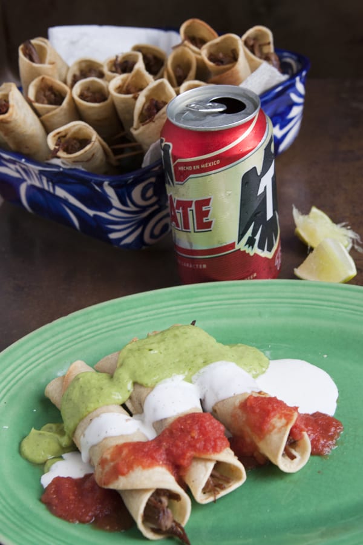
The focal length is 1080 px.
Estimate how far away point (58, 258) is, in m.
0.737
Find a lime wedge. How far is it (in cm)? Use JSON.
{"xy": [328, 263], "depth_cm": 67.3}
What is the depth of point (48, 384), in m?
0.593
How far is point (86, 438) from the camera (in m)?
0.543
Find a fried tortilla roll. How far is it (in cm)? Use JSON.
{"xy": [201, 464], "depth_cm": 52.5}
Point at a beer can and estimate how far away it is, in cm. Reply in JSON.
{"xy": [222, 184], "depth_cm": 60.9}
